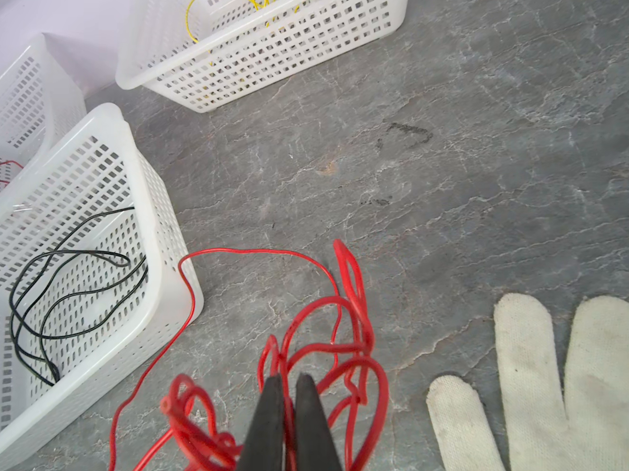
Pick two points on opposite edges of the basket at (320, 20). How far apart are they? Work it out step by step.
Physical size ≈ 32.8 cm
Edges: (129, 25), (399, 25)
Size in pixels = 399 - 129 = 270 px
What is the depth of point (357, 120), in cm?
32.8
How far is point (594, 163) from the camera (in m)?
0.226
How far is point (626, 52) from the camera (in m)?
0.243
